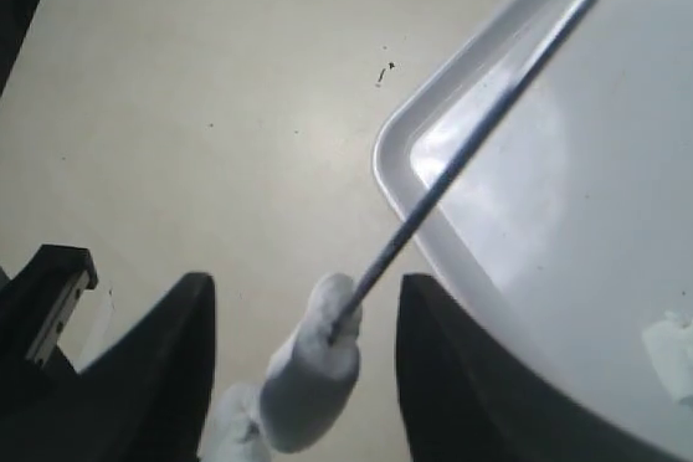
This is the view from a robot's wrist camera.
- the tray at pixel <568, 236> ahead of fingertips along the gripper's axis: 133 mm
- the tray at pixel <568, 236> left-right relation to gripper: Right
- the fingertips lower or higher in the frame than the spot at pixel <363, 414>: Higher
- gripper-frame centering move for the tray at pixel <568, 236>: 113 mm to the right, 54 mm down
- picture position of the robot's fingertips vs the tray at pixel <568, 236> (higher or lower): Lower
